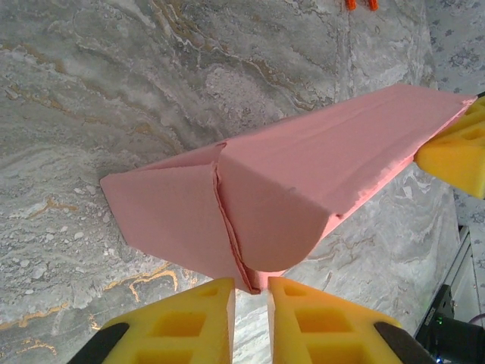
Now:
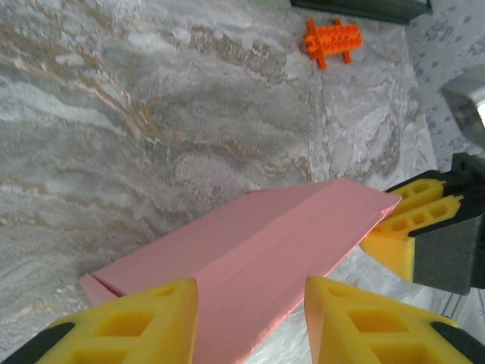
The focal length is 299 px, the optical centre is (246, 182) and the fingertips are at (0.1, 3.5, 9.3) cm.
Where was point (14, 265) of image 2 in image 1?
[26, 150]
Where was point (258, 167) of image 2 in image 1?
[288, 97]
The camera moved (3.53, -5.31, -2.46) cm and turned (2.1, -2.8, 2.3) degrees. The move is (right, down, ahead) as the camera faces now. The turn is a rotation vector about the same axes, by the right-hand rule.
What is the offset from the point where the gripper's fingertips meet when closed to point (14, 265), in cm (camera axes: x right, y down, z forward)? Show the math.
Same point in image 1: (26, 150)
Lens distortion: small
With the camera's turn undone = (26, 150) rotated by (-2.1, 2.8, -2.3) degrees = (47, 170)
Disparity in y = 170 - 265 = -95 px
Pixels from centre = 170 - 182 = -12 px
Depth = (focal length * move down - pixels from centre * move ahead) / disparity = (299 * (-5.31) - (-12) * (-2.46)) / (-95) = (-1587.69 - 29.52) / (-95) = -1617.21 / (-95) = 17.0 cm
Right of the camera ≈ -13.4 cm
Down from the camera ≈ 4.8 cm
Offset = (right, down, depth) - fingertips = (-13.4, 4.8, 17.0) - (0.1, 3.5, 9.3) = (-13.5, 1.3, 7.7) cm
Between the fingers? no
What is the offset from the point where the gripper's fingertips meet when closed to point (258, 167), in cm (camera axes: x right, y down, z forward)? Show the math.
Same point in image 1: (288, 97)
Lens distortion: small
With the camera's turn undone = (288, 97) rotated by (-2.1, 2.8, -2.3) degrees = (299, 106)
Disparity in y = 106 - 167 = -61 px
Pixels from centre = 106 - 182 = -76 px
Depth = (focal length * move down - pixels from centre * move ahead) / disparity = (299 * (-5.31) - (-76) * (-2.46)) / (-61) = (-1587.69 - 186.96) / (-61) = -1774.65 / (-61) = 29.1 cm
Right of the camera = (x - centre x) * depth / focal length = (258 - 246) * 29.1 / 299 = 1.2 cm
Down from the camera = (y - centre y) * depth / focal length = (167 - 182) * 29.1 / 299 = -1.5 cm
Offset = (right, down, depth) - fingertips = (1.2, -1.5, 29.1) - (0.1, 3.5, 9.3) = (1.1, -5.0, 19.8) cm
Between the fingers? no
